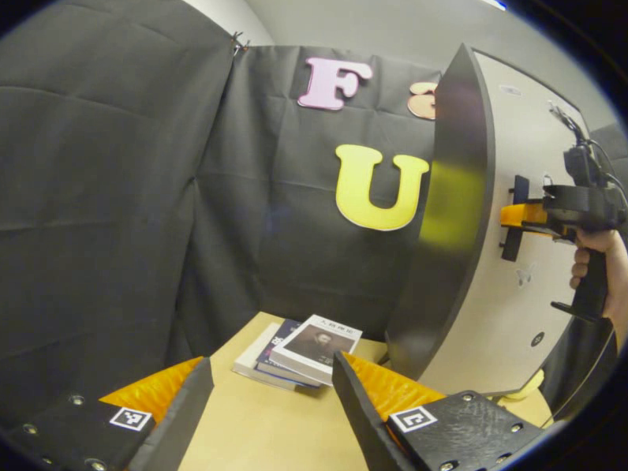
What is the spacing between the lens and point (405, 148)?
0.92 metres

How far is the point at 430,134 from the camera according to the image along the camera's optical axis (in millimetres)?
907

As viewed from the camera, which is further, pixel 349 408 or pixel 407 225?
pixel 407 225

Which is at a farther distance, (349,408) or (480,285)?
(480,285)

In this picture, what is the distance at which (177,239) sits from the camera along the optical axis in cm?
80.9

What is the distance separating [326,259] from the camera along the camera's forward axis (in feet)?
3.07

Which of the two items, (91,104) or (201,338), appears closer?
(91,104)

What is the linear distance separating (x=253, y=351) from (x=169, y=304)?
431mm

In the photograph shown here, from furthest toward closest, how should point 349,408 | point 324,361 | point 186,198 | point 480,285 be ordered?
point 186,198 → point 324,361 → point 480,285 → point 349,408

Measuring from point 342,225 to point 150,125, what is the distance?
2.500 ft

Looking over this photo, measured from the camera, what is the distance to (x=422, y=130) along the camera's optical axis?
91.0 centimetres

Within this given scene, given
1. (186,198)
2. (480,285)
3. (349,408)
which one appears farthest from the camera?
(186,198)

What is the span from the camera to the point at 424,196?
2.929ft

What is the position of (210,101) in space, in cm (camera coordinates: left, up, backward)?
(37.8, 60.4, -79.4)

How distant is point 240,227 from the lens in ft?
3.01

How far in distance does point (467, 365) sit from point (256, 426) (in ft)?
1.51

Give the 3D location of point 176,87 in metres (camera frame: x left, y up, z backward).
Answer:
(0.436, 0.585, -0.621)

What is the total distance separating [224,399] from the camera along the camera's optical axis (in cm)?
42.4

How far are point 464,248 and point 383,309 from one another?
0.62m

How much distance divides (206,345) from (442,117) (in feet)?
4.34

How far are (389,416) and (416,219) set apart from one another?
913mm

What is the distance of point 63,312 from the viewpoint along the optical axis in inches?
15.01

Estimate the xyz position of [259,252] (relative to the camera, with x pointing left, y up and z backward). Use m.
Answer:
(0.210, -0.073, -0.952)
